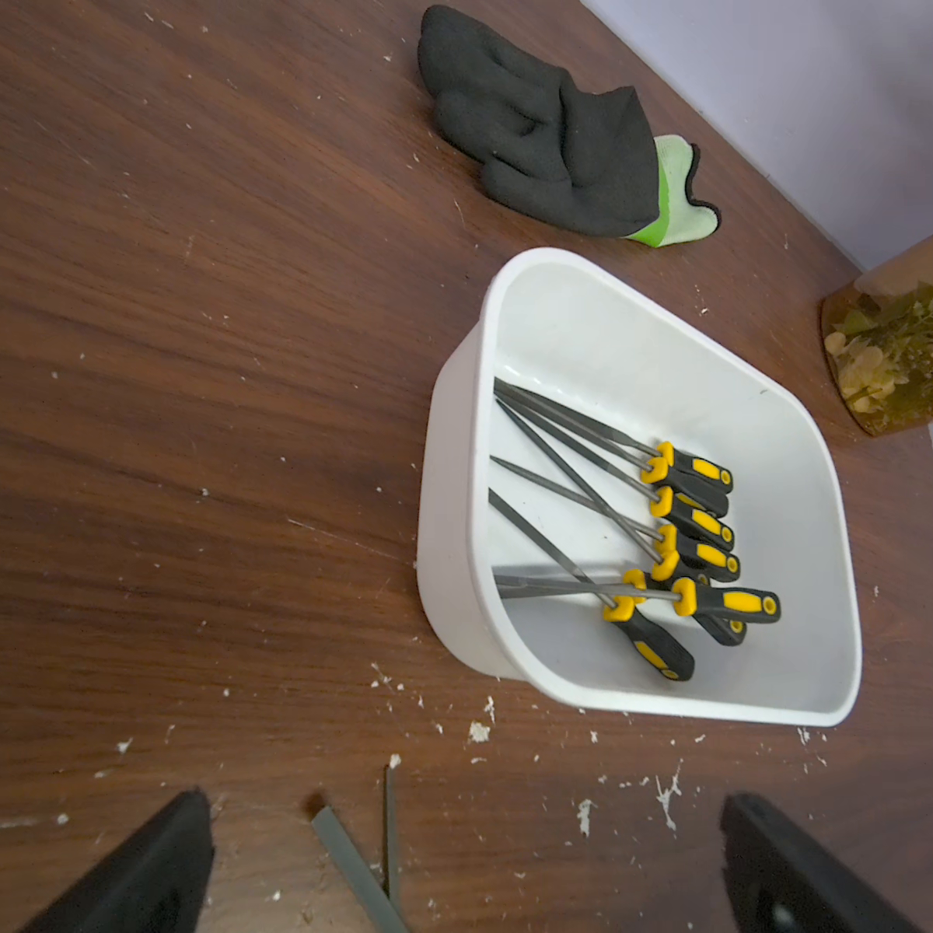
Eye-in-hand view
**Verify: TCP axis passes within 0.04 metres of the white storage box at 576,338. Return a boolean.**
false

**Please estimate how far the white storage box at 576,338 lies ahead of the gripper tips along its pointing axis. Give it in m. Leave out the unit.**
0.191

